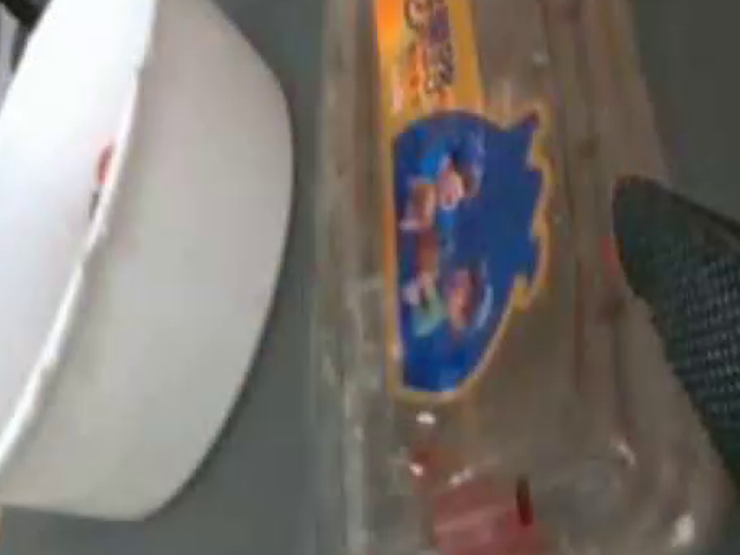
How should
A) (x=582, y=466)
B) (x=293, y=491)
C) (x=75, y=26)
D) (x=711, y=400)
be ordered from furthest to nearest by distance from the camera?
(x=75, y=26) → (x=293, y=491) → (x=582, y=466) → (x=711, y=400)

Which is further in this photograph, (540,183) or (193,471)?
(193,471)

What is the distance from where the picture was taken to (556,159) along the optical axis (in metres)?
0.23

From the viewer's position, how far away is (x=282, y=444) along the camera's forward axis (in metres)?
0.30

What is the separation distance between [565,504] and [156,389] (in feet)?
0.51

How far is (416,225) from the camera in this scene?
24.1cm

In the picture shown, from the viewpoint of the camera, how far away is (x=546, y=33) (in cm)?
24.0

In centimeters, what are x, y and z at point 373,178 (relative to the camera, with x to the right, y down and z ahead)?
(0.0, -2.4, 26.1)

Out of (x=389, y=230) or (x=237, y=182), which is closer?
(x=389, y=230)

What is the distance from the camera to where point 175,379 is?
30.0cm

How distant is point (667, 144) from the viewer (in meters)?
0.22

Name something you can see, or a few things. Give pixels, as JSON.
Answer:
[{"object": "clear tray", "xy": [483, 262]}]

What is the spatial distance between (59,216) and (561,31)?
31.4 centimetres

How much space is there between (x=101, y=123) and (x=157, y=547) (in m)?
0.19

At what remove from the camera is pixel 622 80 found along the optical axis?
0.23 metres

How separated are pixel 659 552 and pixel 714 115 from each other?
0.08 metres

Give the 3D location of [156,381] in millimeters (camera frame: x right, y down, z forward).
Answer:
(-81, 30, 294)

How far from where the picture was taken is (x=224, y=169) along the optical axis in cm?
31.1
